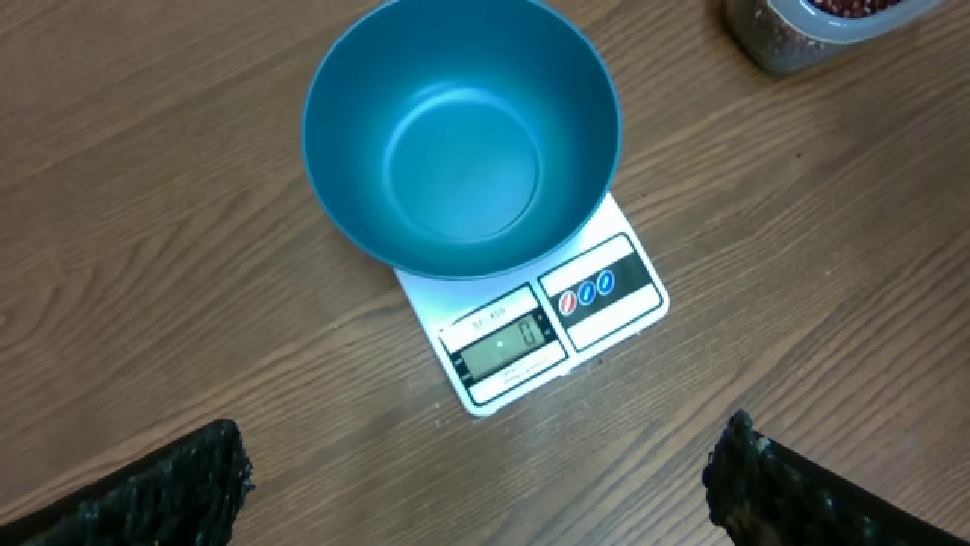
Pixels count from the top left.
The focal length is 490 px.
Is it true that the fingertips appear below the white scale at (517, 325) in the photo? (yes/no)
Yes.

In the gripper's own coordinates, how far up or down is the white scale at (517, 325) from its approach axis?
It's 9.7cm down.

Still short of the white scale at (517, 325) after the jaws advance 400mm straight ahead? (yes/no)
no

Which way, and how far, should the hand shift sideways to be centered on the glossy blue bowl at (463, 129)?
Estimate: 1.6cm to the left.

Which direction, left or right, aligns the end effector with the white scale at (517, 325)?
Hmm, right.

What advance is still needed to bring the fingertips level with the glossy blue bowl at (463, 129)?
26.6cm.

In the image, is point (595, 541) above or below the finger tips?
Point (595, 541) appears below the finger tips in the image.

